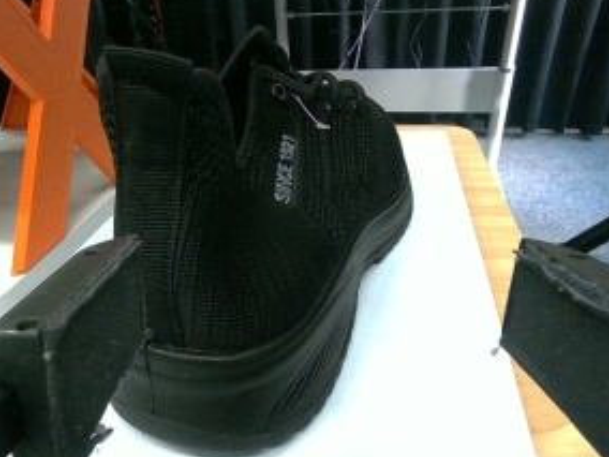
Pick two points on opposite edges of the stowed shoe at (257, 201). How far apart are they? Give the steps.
Physical size ~ 16.2 cm
Edges: (251, 35), (267, 445)
Apparent size = sqrt((267 - 251)**2 + (445 - 35)**2) = 410 px
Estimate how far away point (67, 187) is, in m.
0.265
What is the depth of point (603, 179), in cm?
164.8
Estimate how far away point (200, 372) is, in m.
0.140
